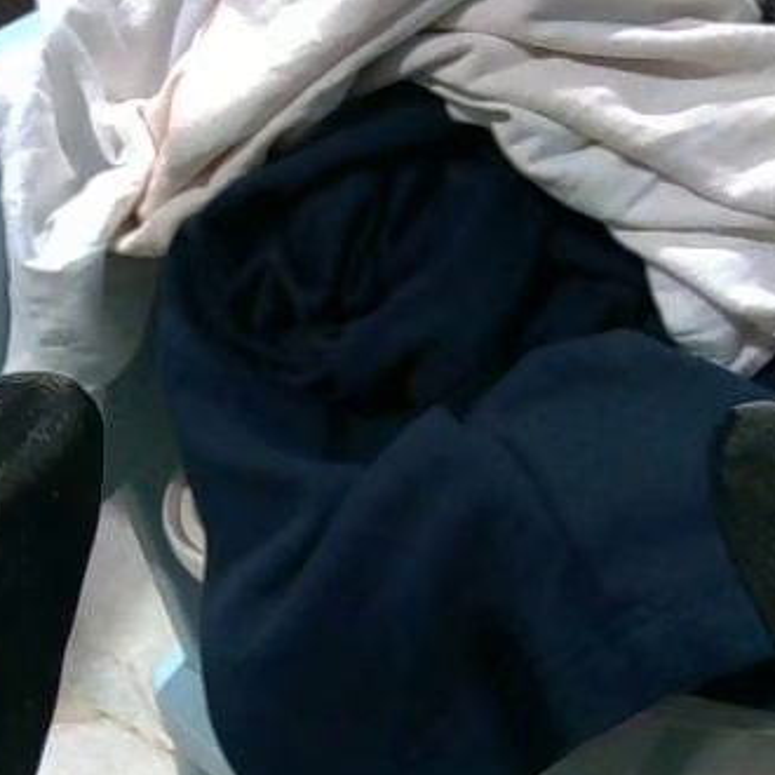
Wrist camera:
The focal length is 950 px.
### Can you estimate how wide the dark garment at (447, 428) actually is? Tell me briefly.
135 mm, roughly.

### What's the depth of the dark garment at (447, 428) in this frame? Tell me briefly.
Maybe 209 mm.

